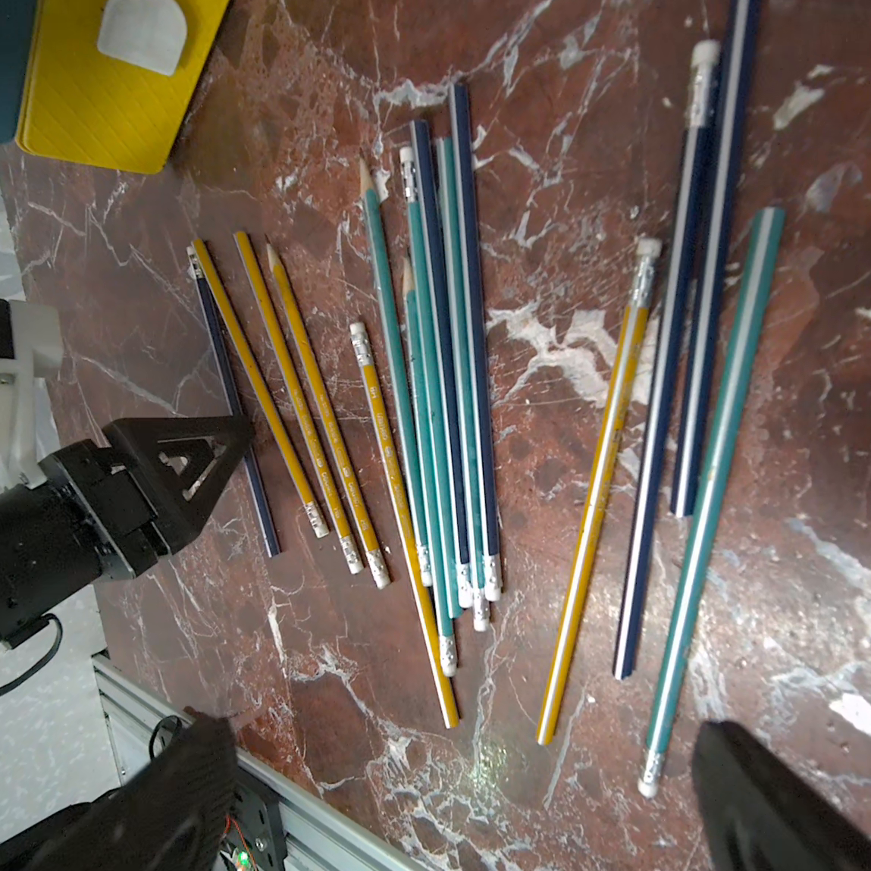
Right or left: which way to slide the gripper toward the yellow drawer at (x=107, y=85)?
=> It's left for the yellow drawer at (x=107, y=85).
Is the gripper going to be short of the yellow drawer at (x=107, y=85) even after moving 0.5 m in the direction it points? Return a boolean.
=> false
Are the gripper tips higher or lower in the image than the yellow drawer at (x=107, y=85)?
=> The gripper tips are lower in the image.
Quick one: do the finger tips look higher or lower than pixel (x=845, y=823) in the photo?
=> The finger tips are higher in the photo.
